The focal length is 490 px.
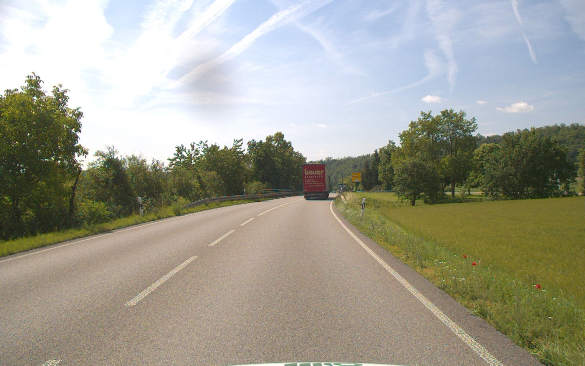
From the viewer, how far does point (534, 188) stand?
69839 mm

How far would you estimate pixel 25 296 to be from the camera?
6691mm

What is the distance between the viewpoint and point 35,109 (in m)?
19.2

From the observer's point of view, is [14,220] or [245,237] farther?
[14,220]

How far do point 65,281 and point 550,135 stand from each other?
237 feet

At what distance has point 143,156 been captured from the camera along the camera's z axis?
3494 cm

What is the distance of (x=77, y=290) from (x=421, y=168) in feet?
217

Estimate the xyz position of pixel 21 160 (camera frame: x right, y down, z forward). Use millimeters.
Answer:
(-9539, -637, 17022)

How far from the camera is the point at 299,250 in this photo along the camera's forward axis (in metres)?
11.1

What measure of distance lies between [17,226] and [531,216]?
29.5m

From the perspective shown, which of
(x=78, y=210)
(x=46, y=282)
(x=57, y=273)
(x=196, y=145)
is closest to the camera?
(x=46, y=282)

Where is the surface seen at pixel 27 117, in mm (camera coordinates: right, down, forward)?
(-9371, -2059, 17077)

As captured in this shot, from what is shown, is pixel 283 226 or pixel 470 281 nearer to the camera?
pixel 470 281

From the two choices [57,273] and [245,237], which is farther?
[245,237]

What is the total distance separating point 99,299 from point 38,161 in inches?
506

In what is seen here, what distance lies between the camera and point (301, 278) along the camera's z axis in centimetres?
794

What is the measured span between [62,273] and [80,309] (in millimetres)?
2859

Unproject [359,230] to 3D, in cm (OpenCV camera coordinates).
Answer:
(203, 158, 1616)

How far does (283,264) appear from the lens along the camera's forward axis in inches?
365

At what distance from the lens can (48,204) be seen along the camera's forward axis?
18.7 metres

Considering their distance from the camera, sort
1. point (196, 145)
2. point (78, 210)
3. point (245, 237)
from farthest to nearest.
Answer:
point (196, 145) > point (78, 210) > point (245, 237)

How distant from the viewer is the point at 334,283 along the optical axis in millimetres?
7562

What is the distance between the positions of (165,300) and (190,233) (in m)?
8.89
